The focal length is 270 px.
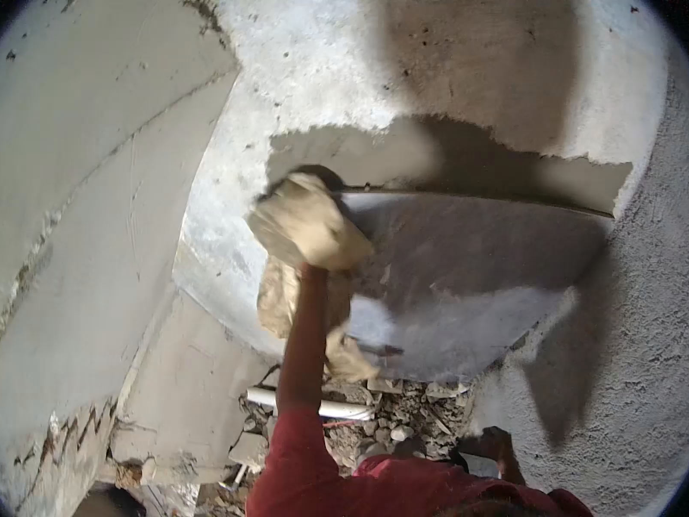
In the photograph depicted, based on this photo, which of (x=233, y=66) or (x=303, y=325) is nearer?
(x=233, y=66)

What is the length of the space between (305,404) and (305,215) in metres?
0.27

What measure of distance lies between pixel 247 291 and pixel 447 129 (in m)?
0.73

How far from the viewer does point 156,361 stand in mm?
809

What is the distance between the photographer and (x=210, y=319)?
112.4cm

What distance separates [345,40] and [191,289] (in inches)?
39.82

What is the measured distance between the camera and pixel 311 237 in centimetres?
34.5

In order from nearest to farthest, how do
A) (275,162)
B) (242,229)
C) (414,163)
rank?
(414,163)
(275,162)
(242,229)

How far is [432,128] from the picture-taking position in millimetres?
291

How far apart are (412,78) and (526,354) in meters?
0.83

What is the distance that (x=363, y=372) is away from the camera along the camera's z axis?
0.87 metres

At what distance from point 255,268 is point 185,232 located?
215 mm

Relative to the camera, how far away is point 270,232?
1.224 feet

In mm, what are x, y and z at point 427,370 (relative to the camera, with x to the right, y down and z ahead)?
(508, 672, 1440)

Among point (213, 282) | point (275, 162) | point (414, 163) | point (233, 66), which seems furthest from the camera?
point (213, 282)

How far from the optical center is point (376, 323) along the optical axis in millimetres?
768

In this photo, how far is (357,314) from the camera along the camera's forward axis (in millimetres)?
725

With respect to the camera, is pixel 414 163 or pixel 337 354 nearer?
pixel 414 163

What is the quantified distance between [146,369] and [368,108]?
1.11 m

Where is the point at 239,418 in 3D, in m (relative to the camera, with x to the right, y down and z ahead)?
(-0.666, 1.013, 1.364)

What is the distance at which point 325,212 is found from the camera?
337 millimetres

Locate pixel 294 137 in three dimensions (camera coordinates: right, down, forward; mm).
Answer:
(-69, -171, 342)

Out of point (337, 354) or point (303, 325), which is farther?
point (337, 354)
